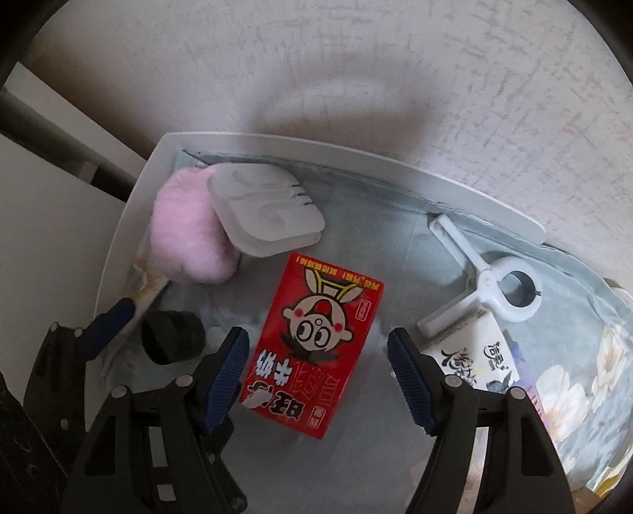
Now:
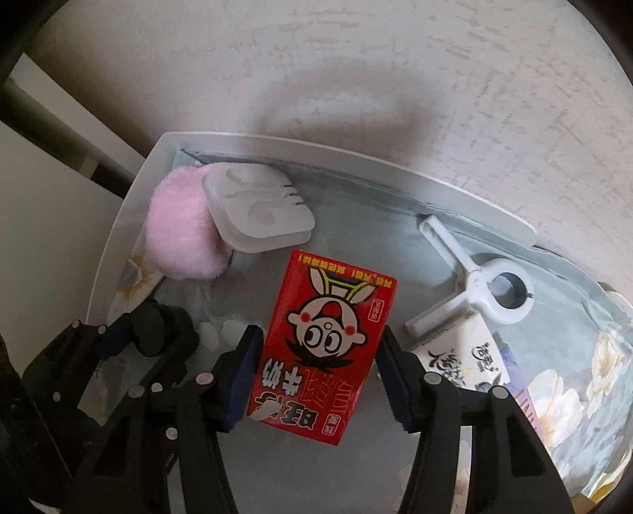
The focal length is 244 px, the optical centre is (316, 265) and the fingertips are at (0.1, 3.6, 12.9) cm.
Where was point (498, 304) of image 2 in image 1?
[508, 302]
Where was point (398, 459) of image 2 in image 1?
[411, 455]
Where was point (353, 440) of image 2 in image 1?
[366, 437]
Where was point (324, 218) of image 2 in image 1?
[333, 218]
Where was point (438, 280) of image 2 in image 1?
[449, 279]
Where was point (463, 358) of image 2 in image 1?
[475, 356]
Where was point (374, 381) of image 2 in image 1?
[387, 384]
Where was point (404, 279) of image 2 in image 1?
[414, 279]
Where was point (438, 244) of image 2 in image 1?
[448, 243]
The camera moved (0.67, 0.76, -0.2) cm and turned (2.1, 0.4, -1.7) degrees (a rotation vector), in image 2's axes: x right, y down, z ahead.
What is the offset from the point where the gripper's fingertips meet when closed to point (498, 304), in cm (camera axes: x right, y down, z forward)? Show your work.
Same point in image 1: (508, 302)
Lens distortion: too large to triangulate
Estimated depth ≈ 12.9 cm
Right of the camera ≈ 12.3 cm
Down from the camera ≈ 2.7 cm
From the fingertips = (right, down, depth) - fingertips = (12.3, 2.7, 12.9) - (0.1, 3.6, 12.9) = (12.2, -0.9, 0.0) cm
Between the fingers? no
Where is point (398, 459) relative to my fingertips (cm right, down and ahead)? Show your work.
Same point in image 1: (411, 455)
Lens distortion: too large to triangulate
Estimated depth ≈ 12.6 cm
Right of the camera ≈ 5.9 cm
Down from the camera ≈ 14.0 cm
From the fingertips = (right, down, depth) - fingertips = (5.9, 14.0, 12.6) - (0.1, 3.6, 12.9) = (5.8, 10.4, -0.3) cm
Between the fingers? no
